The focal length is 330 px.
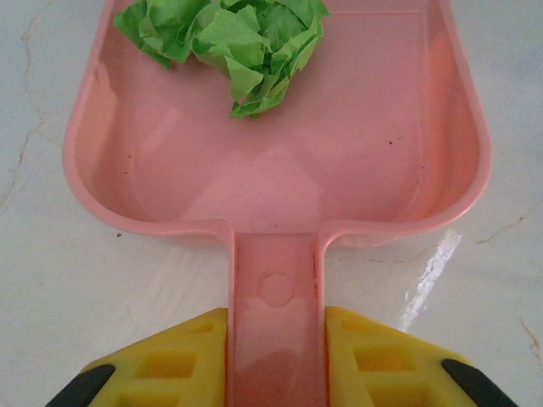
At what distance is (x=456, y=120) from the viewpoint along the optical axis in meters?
0.122

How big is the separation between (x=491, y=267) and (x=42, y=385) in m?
0.173

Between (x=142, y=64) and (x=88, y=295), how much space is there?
0.101 m

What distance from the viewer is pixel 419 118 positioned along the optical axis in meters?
0.142

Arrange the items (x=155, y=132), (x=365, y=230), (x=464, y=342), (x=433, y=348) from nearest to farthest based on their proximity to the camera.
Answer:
(x=433, y=348), (x=365, y=230), (x=464, y=342), (x=155, y=132)

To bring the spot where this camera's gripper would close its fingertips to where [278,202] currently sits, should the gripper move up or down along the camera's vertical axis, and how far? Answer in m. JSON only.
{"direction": "up", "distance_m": 0.035}

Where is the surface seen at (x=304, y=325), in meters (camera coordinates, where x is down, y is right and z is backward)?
(0.030, 0.008, -0.082)

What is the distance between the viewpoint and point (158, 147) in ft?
0.458

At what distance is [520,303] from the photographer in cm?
12.4

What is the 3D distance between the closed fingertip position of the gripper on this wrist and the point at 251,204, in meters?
0.054

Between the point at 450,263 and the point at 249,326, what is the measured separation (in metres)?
0.088

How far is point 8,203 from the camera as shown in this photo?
0.136 meters

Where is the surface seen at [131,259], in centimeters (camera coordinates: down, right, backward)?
(2.2, -5.5, -13.0)

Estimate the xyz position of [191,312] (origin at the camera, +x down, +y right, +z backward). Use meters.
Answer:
(0.041, -0.030, -0.125)

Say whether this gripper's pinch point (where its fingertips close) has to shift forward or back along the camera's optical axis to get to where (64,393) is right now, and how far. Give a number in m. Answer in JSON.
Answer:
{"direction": "back", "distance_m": 0.034}

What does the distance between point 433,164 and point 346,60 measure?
6.0 cm

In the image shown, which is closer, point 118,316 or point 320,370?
point 320,370

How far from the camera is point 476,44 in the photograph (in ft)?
0.485

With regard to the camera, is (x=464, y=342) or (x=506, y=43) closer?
(x=464, y=342)

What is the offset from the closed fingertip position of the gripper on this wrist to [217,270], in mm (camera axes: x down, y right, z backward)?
(-9, -22, -35)

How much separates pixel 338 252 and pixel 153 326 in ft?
0.247

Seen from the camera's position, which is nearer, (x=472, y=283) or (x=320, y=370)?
(x=320, y=370)

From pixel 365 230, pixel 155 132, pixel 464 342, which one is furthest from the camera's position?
pixel 155 132

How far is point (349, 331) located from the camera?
7.8 cm

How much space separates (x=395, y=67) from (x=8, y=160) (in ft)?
0.567

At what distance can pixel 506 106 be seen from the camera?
0.141 meters

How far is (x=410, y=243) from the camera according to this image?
0.129 metres
